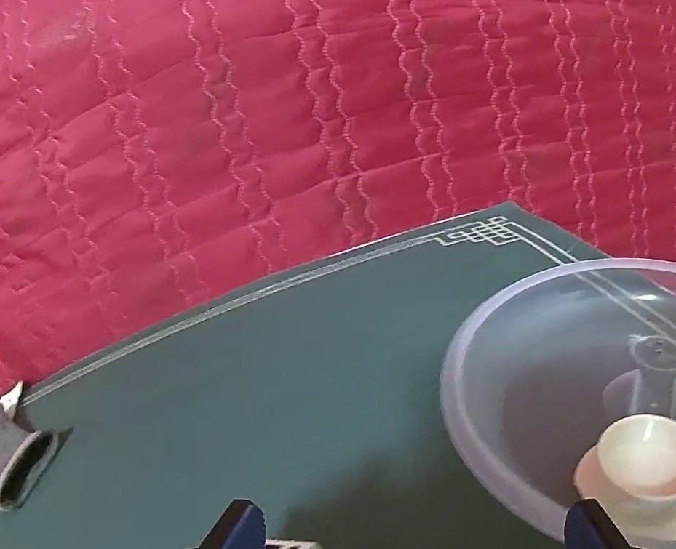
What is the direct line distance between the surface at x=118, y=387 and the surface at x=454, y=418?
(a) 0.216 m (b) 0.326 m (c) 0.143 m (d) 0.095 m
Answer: (b)
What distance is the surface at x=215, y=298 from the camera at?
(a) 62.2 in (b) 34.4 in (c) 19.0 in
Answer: (c)
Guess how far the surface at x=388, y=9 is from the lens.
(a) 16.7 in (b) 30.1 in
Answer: (a)
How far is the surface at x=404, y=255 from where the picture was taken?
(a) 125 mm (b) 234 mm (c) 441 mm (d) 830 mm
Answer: (c)
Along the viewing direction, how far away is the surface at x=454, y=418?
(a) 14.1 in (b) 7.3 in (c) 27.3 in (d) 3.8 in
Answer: (b)
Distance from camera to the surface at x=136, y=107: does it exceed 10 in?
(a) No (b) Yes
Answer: (b)
